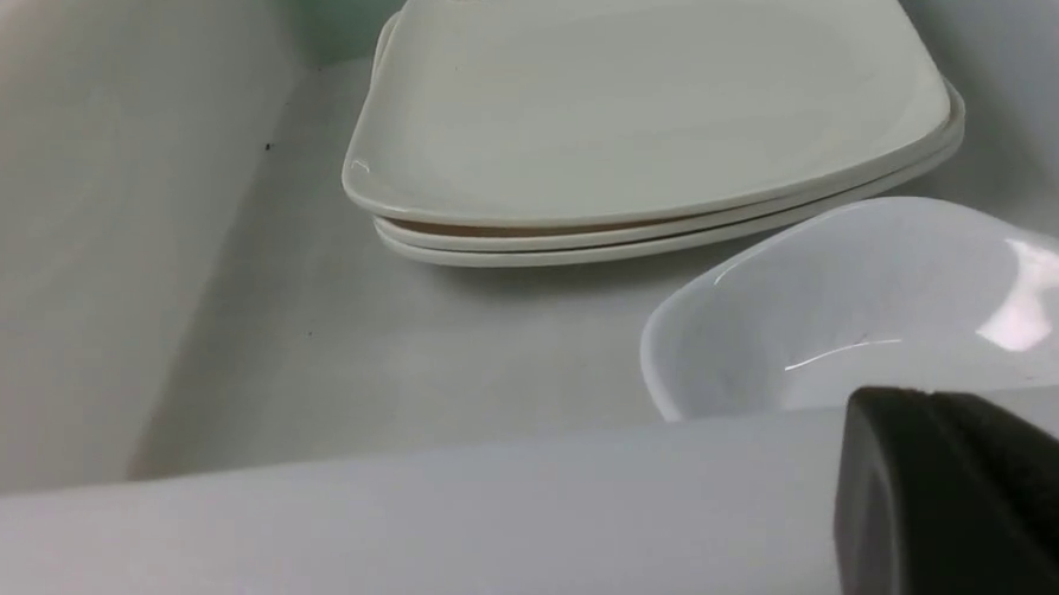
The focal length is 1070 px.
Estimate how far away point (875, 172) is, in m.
0.38
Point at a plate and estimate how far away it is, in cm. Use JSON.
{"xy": [695, 81], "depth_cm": 47.4}
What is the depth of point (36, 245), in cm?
33.9
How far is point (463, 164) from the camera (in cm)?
44.1
